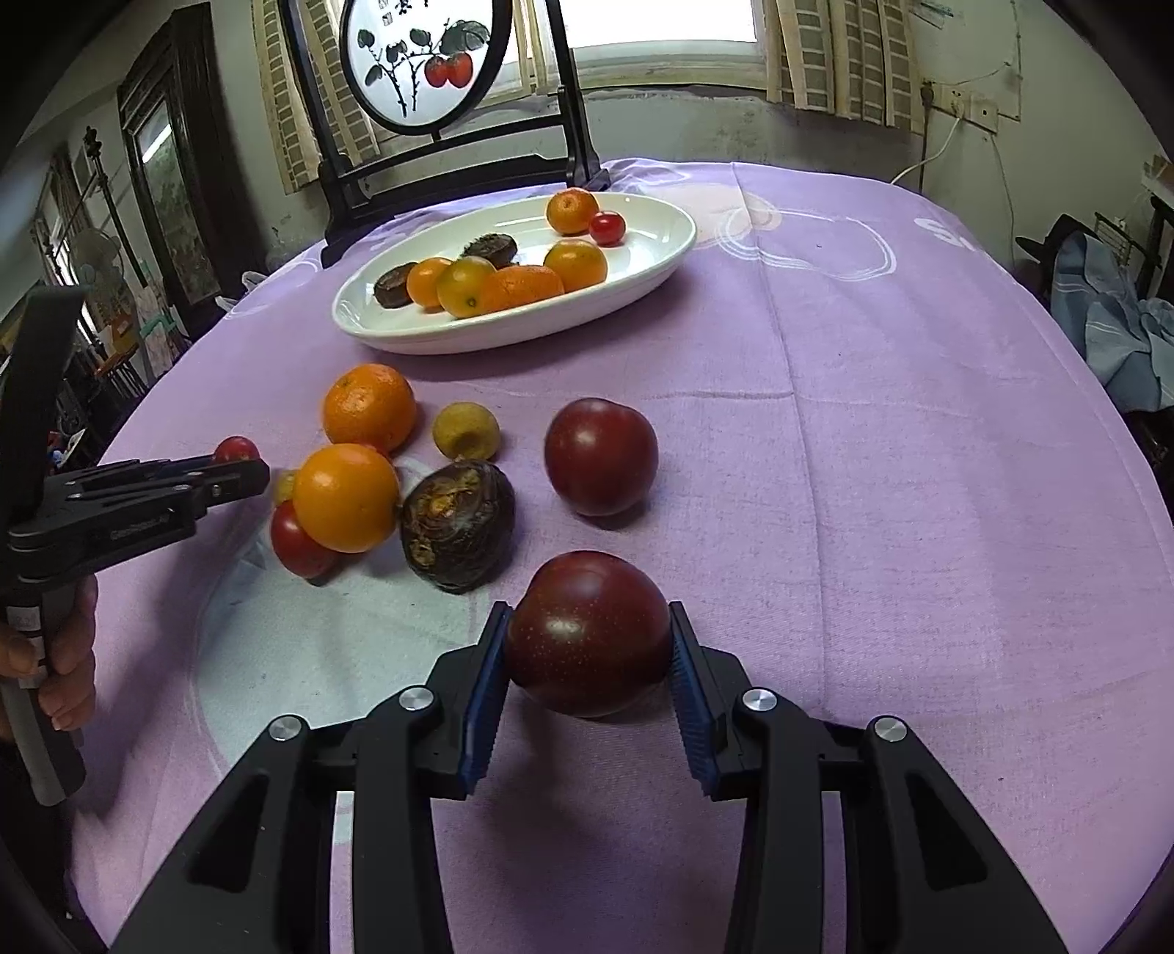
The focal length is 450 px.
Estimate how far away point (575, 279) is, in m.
0.225
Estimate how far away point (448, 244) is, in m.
0.343
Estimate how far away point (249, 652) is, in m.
0.139
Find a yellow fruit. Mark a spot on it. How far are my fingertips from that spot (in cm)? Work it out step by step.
Where the fingertips would meet: at (593, 624), depth ≈ 12.9 cm
Yellow fruit: at (467, 432), depth ≈ 17.0 cm
Forward = object depth - fingertip depth = 17.0 - 12.9 = 4.1 cm
Right of the fingertips ≈ -4.9 cm
Down from the fingertips ≈ -6.3 cm
Distance = √(forward² + right² + down²) = √(4.1² + (-4.9)² + (-6.3)²) = 9.0 cm
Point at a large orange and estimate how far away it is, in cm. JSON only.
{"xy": [344, 488], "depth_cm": 12.7}
